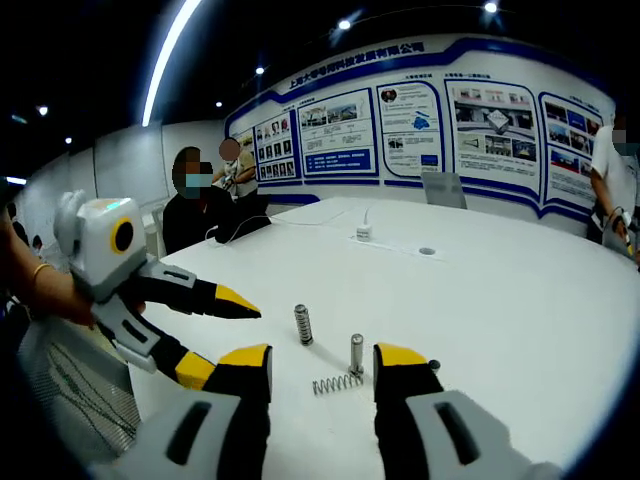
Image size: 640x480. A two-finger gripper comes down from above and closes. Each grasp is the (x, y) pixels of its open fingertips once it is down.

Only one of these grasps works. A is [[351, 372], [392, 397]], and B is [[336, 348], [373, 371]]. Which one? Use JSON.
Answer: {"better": "B", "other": "finger_hits_object"}

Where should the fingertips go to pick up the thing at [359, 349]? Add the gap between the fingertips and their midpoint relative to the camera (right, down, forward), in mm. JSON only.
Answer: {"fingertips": [[344, 367], [366, 347]], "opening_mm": 34, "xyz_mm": [32, 111, 190]}

